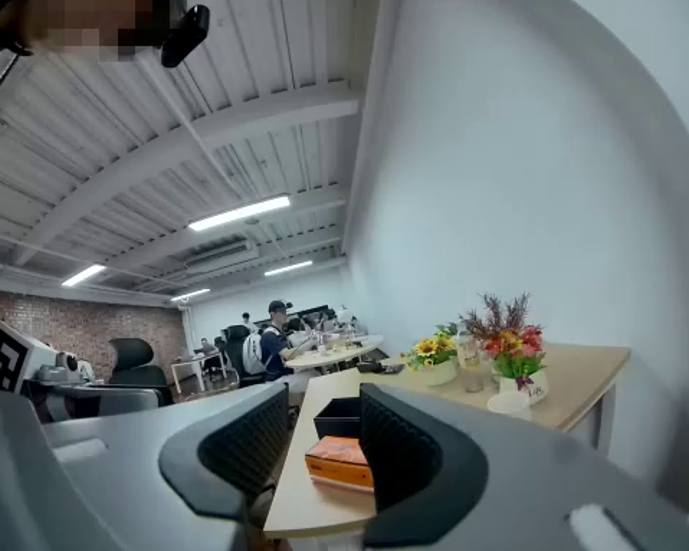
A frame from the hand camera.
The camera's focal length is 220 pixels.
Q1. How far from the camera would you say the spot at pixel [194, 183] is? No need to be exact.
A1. The spot at pixel [194, 183] sits about 223 centimeters away.

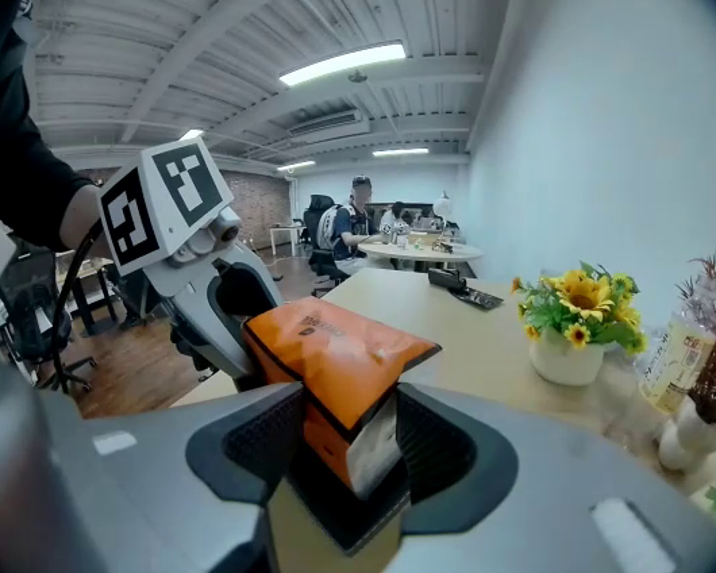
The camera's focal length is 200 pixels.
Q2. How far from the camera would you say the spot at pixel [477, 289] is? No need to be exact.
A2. The spot at pixel [477, 289] sits about 63 centimeters away.

